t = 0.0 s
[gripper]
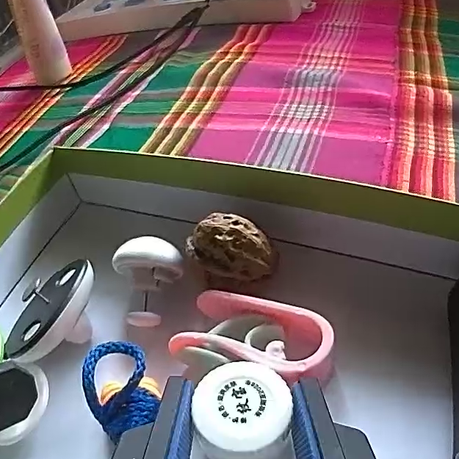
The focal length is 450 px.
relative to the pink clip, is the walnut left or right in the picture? Left.
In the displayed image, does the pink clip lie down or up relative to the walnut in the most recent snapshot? Down.
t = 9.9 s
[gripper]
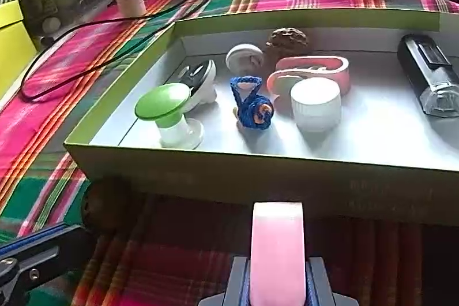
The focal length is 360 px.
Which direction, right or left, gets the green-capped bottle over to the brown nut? Right.
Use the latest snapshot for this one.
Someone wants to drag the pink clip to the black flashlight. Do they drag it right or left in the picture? Right.
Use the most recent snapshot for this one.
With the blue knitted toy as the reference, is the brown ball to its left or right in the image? Left.
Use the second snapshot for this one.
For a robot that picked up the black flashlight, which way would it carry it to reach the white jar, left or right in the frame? Left.
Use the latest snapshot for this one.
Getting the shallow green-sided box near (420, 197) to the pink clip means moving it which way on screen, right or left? Left.
